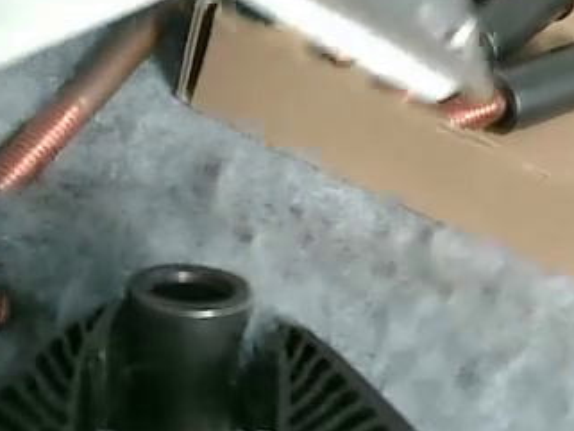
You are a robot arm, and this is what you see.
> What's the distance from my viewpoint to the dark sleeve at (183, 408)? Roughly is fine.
~4 in
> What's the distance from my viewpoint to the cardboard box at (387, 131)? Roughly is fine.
~7 in
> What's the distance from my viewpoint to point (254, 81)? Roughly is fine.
~7 in
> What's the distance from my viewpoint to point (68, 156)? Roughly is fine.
~7 in
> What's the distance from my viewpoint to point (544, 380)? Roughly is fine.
~8 in
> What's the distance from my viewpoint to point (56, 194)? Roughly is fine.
~7 in
